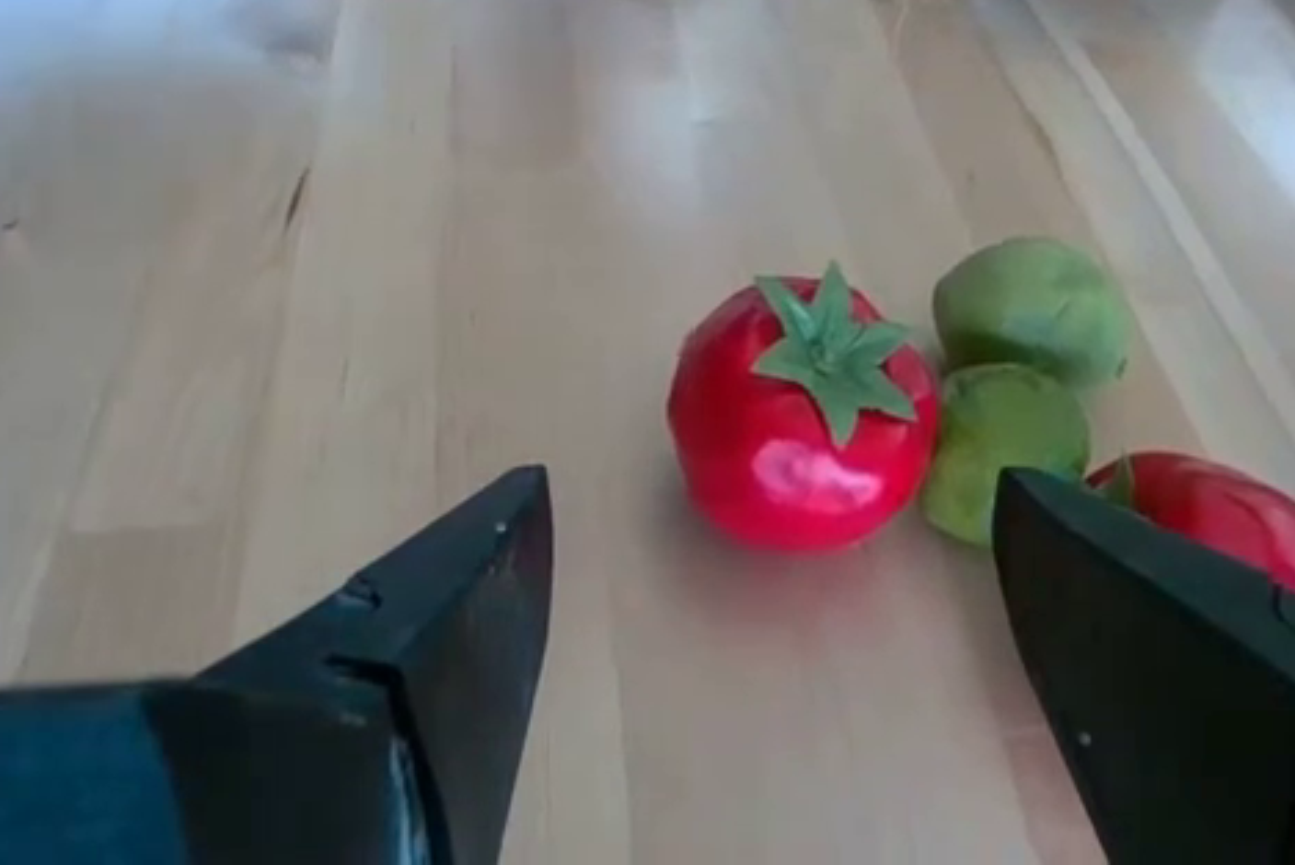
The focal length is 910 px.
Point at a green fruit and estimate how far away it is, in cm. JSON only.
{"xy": [1028, 302], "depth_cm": 26.6}
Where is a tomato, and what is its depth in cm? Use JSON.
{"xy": [807, 391], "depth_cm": 20.5}
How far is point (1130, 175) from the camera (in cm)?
35.9
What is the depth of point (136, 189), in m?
0.31
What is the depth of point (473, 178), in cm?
32.4
